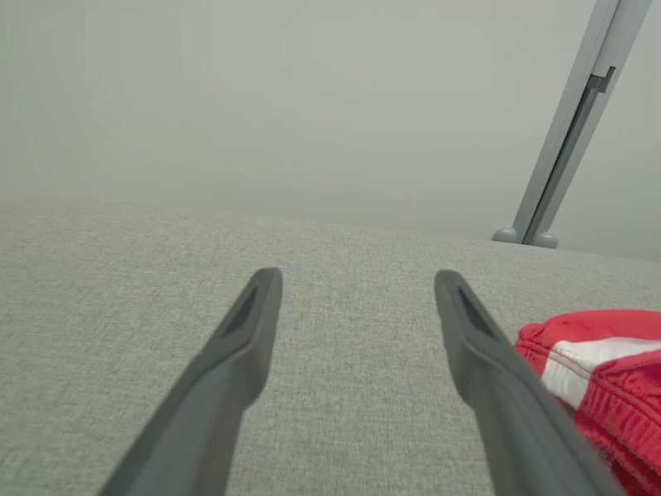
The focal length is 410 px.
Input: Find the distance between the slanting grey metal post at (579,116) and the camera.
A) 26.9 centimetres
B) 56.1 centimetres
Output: B
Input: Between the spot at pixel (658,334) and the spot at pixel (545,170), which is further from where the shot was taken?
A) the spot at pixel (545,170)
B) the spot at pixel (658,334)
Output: A
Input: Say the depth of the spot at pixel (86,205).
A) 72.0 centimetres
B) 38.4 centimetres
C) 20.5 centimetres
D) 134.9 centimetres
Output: B
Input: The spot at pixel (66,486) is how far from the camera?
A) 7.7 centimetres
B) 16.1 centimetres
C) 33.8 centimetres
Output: B
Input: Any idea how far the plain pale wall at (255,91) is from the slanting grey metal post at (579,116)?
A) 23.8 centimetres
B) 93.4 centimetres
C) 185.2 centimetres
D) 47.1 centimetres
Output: D
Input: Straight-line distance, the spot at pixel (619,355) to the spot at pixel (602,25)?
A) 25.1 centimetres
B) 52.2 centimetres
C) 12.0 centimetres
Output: B
